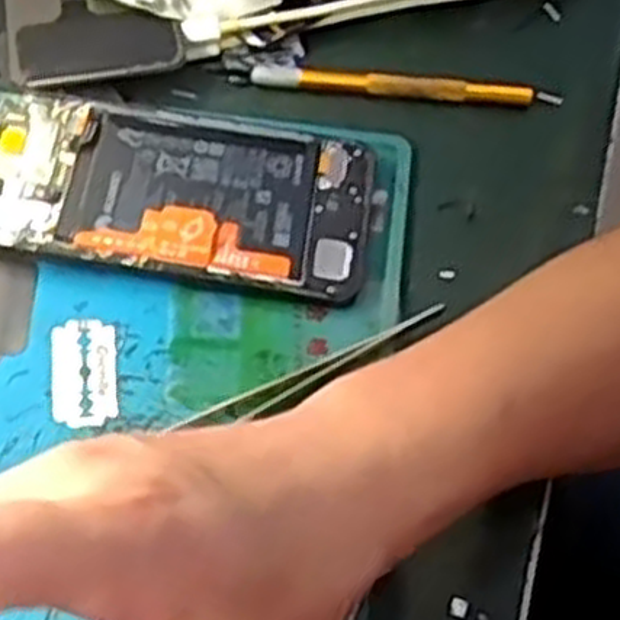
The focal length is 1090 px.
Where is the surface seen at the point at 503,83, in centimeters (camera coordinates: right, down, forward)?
(8.0, -9.4, 46.3)

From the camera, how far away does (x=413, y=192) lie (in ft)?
1.451

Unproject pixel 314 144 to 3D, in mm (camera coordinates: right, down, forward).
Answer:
(1, -66, 436)

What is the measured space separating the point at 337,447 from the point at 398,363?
53 millimetres

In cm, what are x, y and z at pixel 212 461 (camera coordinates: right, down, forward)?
(-2.3, 3.6, 25.6)

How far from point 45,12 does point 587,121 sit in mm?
233

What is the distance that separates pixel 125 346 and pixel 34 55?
0.138m

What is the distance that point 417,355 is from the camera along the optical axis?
12.91 inches

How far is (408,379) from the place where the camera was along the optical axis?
31.5 cm

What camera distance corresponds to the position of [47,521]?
0.715ft

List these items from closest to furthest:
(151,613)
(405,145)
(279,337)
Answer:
(151,613)
(279,337)
(405,145)

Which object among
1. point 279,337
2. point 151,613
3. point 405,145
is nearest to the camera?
point 151,613

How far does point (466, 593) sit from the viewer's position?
0.362 meters

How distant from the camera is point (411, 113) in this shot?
0.463m

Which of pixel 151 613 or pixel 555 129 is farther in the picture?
pixel 555 129

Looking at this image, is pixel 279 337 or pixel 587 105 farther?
pixel 587 105

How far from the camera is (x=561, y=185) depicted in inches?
17.67

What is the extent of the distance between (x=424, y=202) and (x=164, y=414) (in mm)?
137

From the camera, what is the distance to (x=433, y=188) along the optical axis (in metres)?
0.443

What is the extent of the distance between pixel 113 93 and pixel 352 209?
4.38 inches

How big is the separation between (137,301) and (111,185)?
4.8 cm

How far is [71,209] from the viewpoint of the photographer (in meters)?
0.412

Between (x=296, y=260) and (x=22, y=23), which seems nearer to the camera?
(x=296, y=260)
